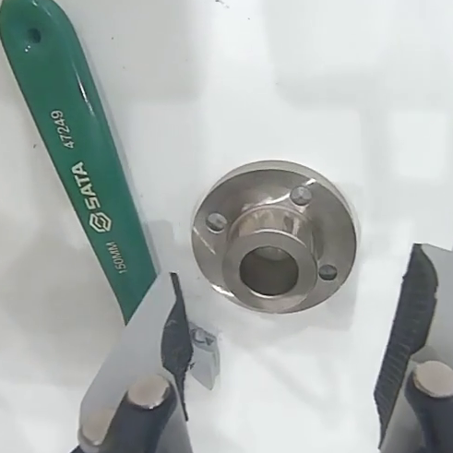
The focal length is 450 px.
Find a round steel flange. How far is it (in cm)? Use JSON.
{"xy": [275, 233], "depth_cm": 13.8}
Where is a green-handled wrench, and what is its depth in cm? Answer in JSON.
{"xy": [75, 156], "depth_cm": 13.6}
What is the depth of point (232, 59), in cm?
12.6
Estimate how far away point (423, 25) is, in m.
0.117
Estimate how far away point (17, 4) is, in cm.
11.5
